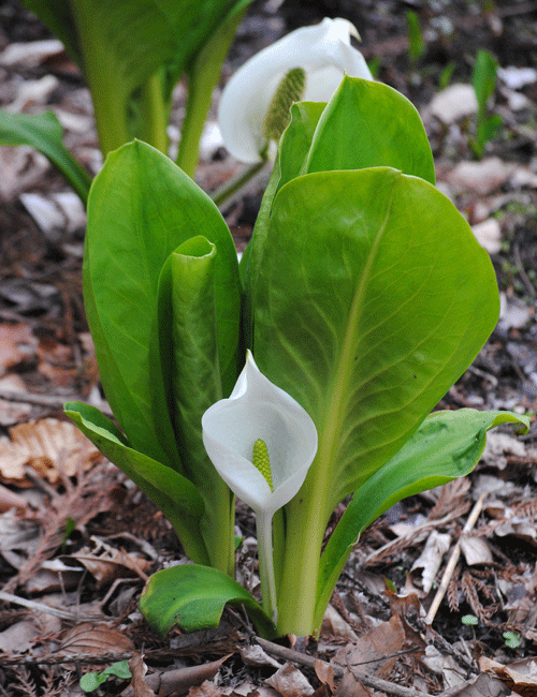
what is distance of the skunk cabbage plant @ [315, 346] to the camera
Answer:
26.5 inches.
How far is the green sprout on ground @ [104, 676] from me, looking through this camera?
Answer:
28.8 inches.
real length of the green sprout on ground @ [104, 676]?
Answer:
1.4 inches.
wondering how long the green leaf @ [361, 331] is
Answer:
12.0 inches.
Quick one: is the green leaf @ [361, 331] under 10 inches wide? Answer yes or no.
Answer:
Yes.
